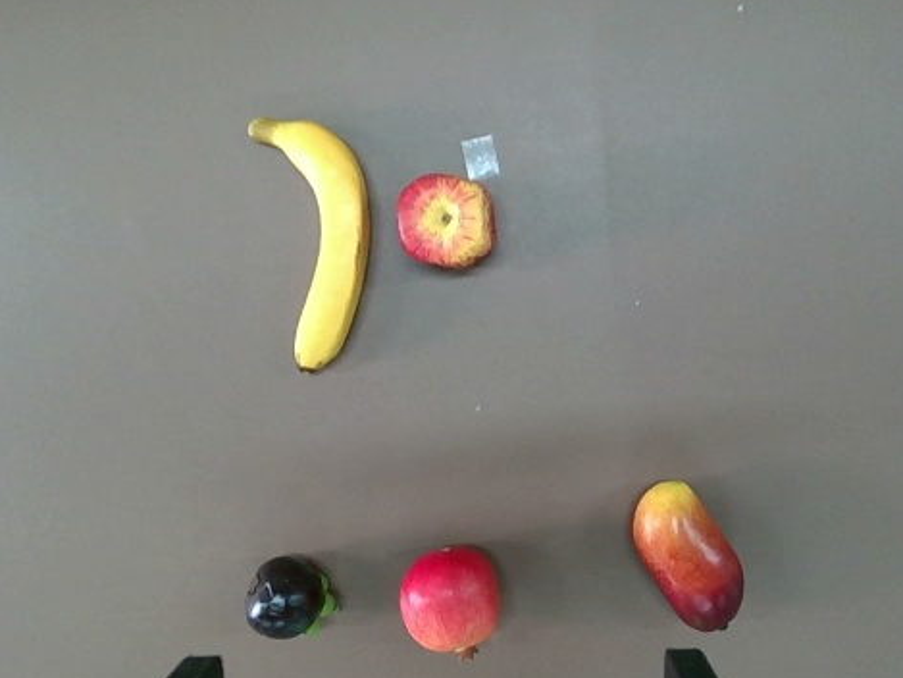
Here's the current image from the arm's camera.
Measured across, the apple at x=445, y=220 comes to 6.4 centimeters.
